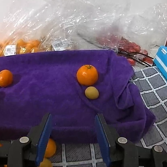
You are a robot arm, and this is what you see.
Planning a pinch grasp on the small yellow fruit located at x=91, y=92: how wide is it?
Maybe 2.5 cm.

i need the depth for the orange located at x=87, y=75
It's 23.6 cm away.

